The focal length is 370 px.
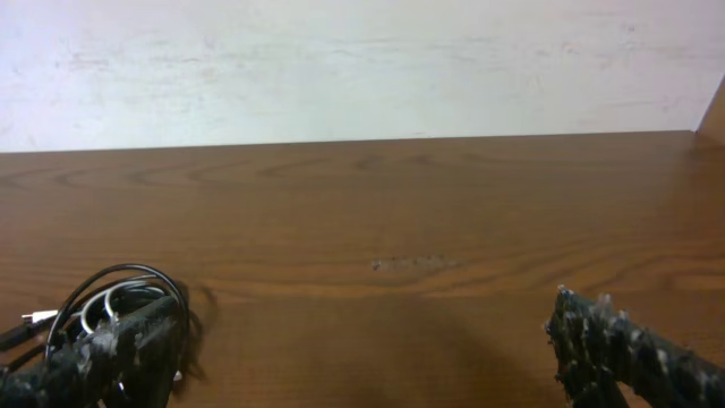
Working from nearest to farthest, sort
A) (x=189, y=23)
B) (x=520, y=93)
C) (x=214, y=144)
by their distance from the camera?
1. (x=189, y=23)
2. (x=520, y=93)
3. (x=214, y=144)

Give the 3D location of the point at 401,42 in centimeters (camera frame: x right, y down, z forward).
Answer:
(6.1, -23.0, 52.7)

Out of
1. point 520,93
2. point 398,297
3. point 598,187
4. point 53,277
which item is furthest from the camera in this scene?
point 520,93

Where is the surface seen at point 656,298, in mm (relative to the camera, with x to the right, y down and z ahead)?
(250, 81, 306)

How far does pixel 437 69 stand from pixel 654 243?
348mm

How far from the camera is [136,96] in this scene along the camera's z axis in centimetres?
57.0

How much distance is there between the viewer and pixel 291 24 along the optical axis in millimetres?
515

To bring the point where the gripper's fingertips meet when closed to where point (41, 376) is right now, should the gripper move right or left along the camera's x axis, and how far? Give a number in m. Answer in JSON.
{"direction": "left", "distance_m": 0.051}

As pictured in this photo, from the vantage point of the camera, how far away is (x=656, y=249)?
0.356m

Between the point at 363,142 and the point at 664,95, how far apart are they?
0.474 metres

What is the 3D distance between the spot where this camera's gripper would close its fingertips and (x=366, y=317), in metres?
0.214

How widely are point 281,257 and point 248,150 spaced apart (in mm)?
282

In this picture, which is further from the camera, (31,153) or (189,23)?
(31,153)

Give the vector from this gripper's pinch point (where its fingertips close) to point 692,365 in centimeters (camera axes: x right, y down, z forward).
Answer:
(5.6, -0.7, -3.3)

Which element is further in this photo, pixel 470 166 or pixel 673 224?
pixel 470 166

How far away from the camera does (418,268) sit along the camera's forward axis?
1.140 ft

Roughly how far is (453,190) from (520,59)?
24.1 centimetres

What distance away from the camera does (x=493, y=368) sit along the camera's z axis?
0.258m

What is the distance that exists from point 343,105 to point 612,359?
1.773 feet

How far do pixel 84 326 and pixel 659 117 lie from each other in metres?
0.788

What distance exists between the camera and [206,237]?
40.0 centimetres

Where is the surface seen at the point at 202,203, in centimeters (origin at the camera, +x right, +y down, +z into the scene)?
(-19.7, 0.1, 46.0)

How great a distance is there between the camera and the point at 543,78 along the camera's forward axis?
552mm

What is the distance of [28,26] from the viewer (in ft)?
1.704

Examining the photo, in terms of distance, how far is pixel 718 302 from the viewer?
0.300m

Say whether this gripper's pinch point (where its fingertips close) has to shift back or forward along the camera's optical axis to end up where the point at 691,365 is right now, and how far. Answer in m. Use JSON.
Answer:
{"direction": "back", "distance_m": 0.033}

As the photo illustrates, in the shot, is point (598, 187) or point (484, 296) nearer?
point (484, 296)
